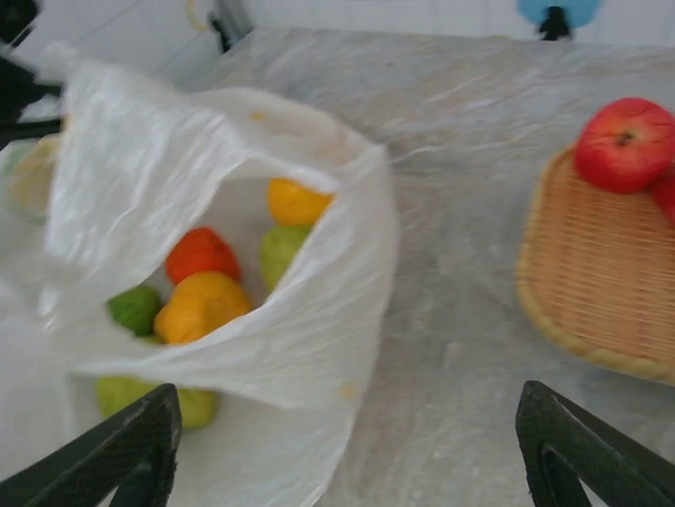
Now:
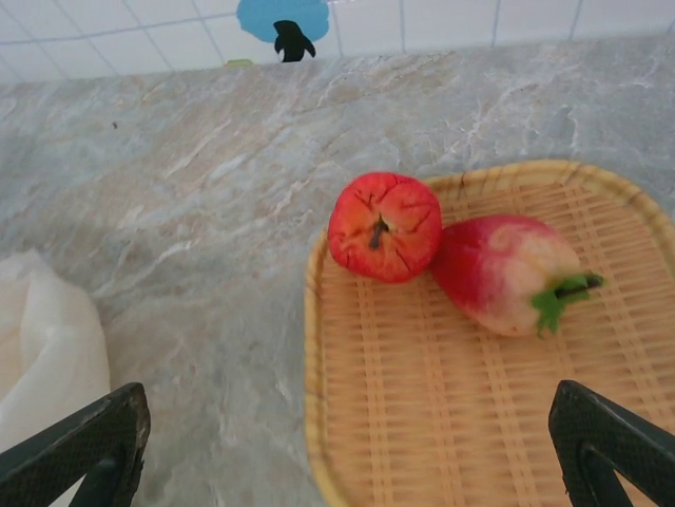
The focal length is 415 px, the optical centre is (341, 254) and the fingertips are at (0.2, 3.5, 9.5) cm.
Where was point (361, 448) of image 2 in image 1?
[557, 288]
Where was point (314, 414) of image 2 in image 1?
[528, 255]
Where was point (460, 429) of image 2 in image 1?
[645, 302]
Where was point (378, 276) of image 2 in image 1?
[614, 170]
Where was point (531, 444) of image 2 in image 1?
out of view
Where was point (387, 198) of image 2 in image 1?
[643, 115]
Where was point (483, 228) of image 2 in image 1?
out of view
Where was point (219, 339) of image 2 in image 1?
[449, 210]
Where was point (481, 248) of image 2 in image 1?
out of view
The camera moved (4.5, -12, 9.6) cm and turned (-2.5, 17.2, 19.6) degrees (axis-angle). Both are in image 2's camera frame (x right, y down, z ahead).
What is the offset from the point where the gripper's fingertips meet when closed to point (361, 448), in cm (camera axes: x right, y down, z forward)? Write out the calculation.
Same point in image 1: (557, 288)
Lens distortion: small
With the camera's turn undone = (557, 288) rotated by (2.5, -17.2, -19.6) degrees = (415, 220)
Parallax in y = 220 - 448 = -228 px
Pixels from centre = 220 - 254 = -34 px
Depth = (focal length * move down - pixels from centre * move ahead) / parallax = (415 * (-12) - (-34) * 9.6) / (-228) = (-4980 - (-326.4)) / (-228) = -4653.6 / (-228) = 20.4 cm
Right of the camera = (x - centre x) * depth / focal length = (361 - 341) * 20.4 / 415 = 1.0 cm
Down from the camera = (y - centre y) * depth / focal length = (448 - 254) * 20.4 / 415 = 9.5 cm
Offset = (right, down, depth) - fingertips = (1.0, 9.5, 20.4) - (0.2, 3.5, 9.5) = (0.8, 6.0, 10.9) cm
Is that point where the fingertips would close? no
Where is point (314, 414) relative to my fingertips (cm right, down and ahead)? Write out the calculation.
Same point in image 1: (528, 255)
Lens distortion: small
With the camera's turn undone = (528, 255) rotated by (2.5, -17.2, -19.6) degrees = (383, 200)
Parallax in y = 200 - 414 = -214 px
Pixels from centre = 200 - 254 = -54 px
Depth = (focal length * move down - pixels from centre * move ahead) / parallax = (415 * (-12) - (-54) * 9.6) / (-214) = (-4980 - (-518.4)) / (-214) = -4461.6 / (-214) = 20.8 cm
Right of the camera = (x - centre x) * depth / focal length = (314 - 341) * 20.8 / 415 = -1.4 cm
Down from the camera = (y - centre y) * depth / focal length = (414 - 254) * 20.8 / 415 = 8.0 cm
Offset = (right, down, depth) - fingertips = (-1.4, 8.0, 20.8) - (0.2, 3.5, 9.5) = (-1.6, 4.5, 11.3) cm
Is that point where the fingertips would close? no
